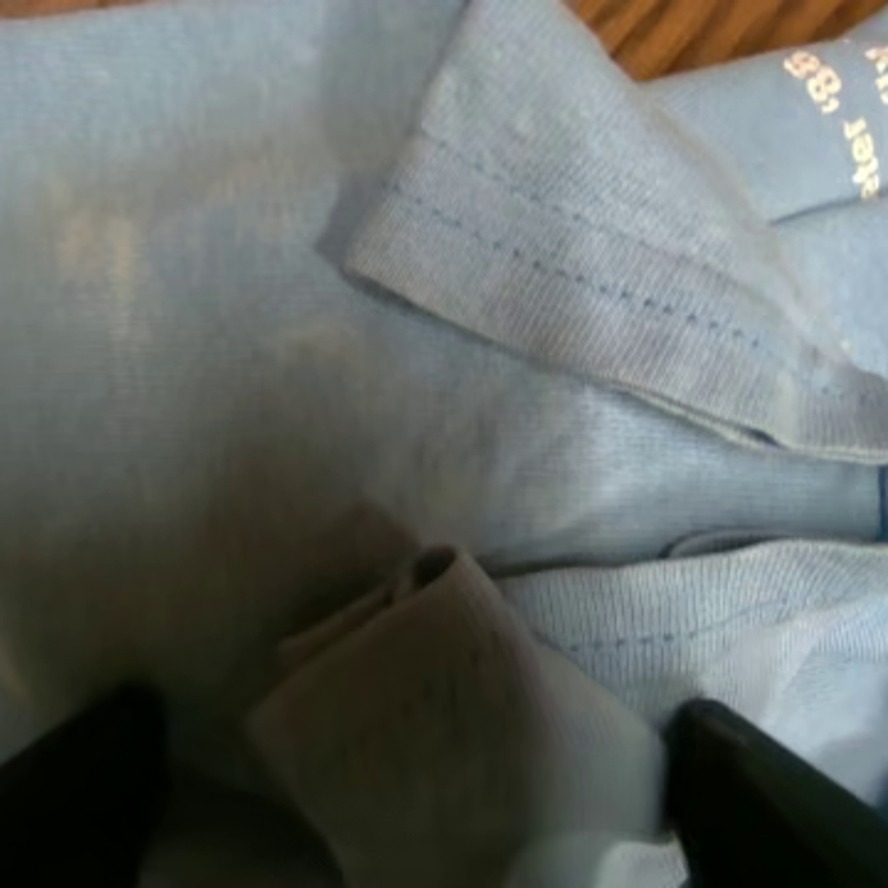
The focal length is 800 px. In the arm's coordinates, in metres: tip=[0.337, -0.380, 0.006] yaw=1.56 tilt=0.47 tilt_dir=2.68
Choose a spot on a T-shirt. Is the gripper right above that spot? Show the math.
T-shirt: at (368, 378)
Where the gripper would land: (416, 730)
Offset right in the image ≈ -0.005 m
Offset up in the image ≈ 0.042 m
Image right, in the arm's axes = (cos(yaw), sin(yaw)) = (cos(1.56), sin(1.56)) = (0.011, 1.000)
Image up, in the arm's axes = (-sin(yaw), cos(yaw)) = (-1.000, 0.011)
Move = offset right · image right + offset up · image up = -0.005 · (0.011, 1.000) + 0.042 · (-1.000, 0.011) = (-0.042, -0.005) m
Target = tip + move = (0.337, -0.380) + (-0.042, -0.005) = (0.295, -0.385) m
Distance to move = √((-0.042)² + (-0.005)²) = 0.042 m
Lined up (within 0.02 m)? 0.042 ≥ 0.02, so no
